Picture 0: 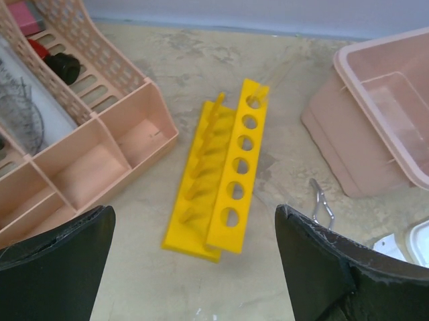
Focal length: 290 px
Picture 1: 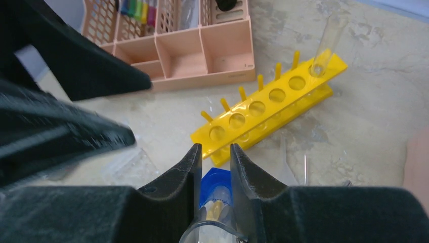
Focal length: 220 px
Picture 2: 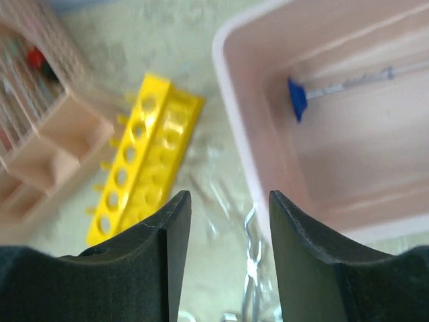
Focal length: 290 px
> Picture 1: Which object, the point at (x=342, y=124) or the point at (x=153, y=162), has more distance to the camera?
point at (x=153, y=162)
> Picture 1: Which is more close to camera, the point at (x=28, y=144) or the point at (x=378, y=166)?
point at (x=28, y=144)
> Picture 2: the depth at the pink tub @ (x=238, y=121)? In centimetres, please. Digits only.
24.9
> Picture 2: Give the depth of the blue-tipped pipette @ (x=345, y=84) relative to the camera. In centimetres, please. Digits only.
34.6
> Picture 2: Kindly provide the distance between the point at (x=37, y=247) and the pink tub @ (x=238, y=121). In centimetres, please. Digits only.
48.7
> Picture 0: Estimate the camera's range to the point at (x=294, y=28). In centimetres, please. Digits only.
60.6
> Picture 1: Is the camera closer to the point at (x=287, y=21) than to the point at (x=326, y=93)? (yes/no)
No.
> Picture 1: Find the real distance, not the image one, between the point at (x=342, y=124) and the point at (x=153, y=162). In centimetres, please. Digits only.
33.1
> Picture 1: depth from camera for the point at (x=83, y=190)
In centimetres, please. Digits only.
3.4
